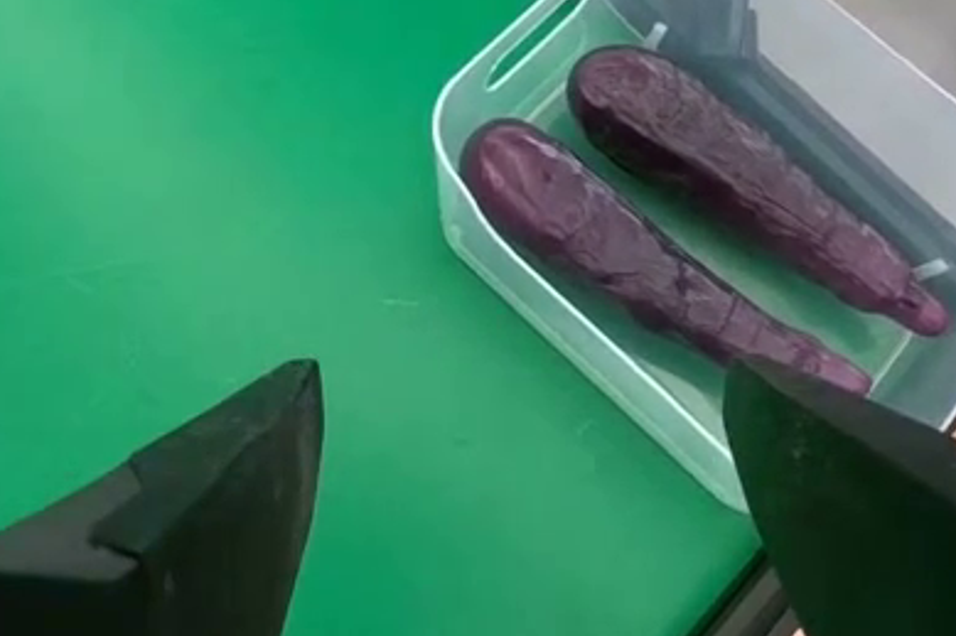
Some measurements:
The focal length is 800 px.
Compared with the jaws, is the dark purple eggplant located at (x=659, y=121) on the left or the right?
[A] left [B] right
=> B
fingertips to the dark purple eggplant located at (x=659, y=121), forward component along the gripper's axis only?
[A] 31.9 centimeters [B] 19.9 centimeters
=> B
